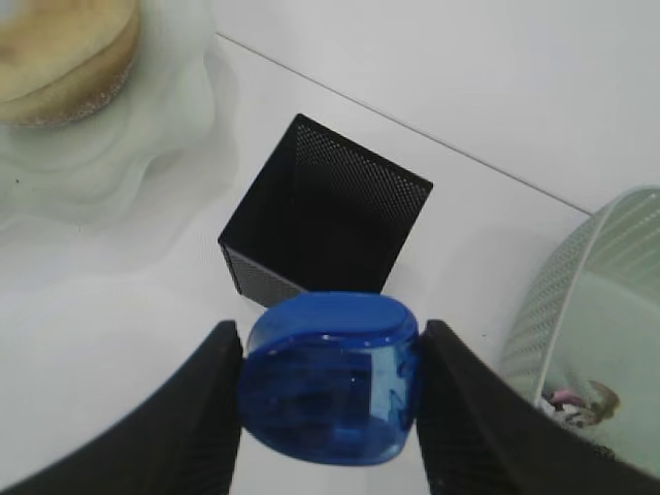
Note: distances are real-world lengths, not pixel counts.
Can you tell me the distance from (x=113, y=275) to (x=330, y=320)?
0.802 ft

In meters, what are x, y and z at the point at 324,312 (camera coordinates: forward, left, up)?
(0.109, 0.002, -0.018)

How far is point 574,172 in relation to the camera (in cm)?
36.6

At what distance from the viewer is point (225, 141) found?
351 mm

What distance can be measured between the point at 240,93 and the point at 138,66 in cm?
7.1

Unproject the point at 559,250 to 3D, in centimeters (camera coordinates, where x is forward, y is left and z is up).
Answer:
(28.7, -12.8, -1.2)

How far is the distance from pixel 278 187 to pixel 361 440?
178 mm

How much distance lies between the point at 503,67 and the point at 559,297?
0.712ft

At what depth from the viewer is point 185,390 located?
8.6 centimetres

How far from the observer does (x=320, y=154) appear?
0.26m

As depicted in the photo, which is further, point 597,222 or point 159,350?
point 159,350

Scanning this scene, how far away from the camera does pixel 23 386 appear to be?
0.936 ft

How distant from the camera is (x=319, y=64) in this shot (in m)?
0.38

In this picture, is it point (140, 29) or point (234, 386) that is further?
point (140, 29)

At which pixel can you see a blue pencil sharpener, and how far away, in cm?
(332,375), 10.7 cm

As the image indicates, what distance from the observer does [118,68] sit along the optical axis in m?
0.33

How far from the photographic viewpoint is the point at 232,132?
0.35 metres

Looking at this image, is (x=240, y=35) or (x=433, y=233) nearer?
(x=433, y=233)
